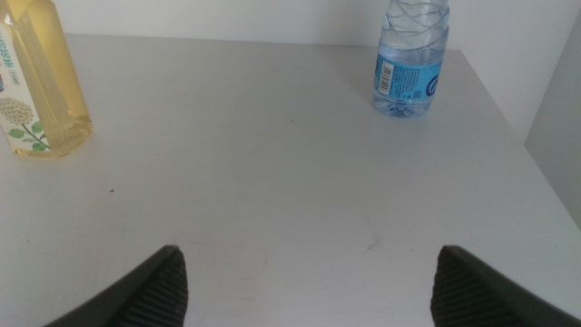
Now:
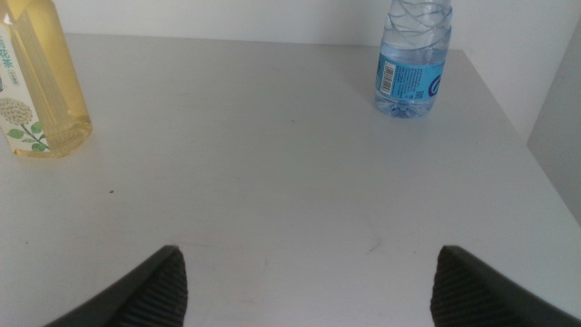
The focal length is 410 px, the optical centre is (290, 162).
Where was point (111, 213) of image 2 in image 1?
[111, 212]
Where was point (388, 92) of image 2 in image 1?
[387, 92]
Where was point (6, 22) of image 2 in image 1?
[7, 22]
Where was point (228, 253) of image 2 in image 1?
[228, 252]
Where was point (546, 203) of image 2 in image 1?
[542, 202]
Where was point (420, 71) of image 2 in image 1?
[418, 71]
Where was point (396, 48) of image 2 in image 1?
[393, 48]
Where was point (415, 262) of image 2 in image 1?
[413, 259]
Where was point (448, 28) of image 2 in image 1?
[446, 28]
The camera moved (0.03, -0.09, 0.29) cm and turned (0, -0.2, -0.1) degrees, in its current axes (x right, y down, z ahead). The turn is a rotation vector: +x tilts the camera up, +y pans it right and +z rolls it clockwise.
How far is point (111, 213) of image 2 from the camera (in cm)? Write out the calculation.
Match in image 1: (111, 212)
Lens distortion: small
Without the rotation = (111, 212) rotated by (0, 0.2, 0.1) degrees = (113, 212)
Parallax in x = 113 − 111 = 2 px, too small to triangulate
Estimated depth ≈ 32.3 cm
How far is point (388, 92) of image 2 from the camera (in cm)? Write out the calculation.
Match in image 1: (387, 92)
Lens distortion: small
Without the rotation = (387, 92) rotated by (0, 0.2, 0.1) degrees = (389, 92)
Parallax in x = 389 − 388 = 1 px, too small to triangulate
Estimated depth ≈ 43.0 cm
